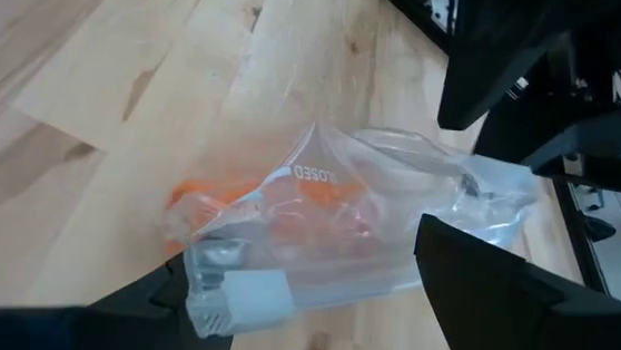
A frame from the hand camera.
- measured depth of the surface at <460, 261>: 8 cm
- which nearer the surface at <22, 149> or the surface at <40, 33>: the surface at <22, 149>
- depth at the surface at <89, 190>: 16 cm
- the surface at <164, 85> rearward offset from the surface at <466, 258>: 13 cm
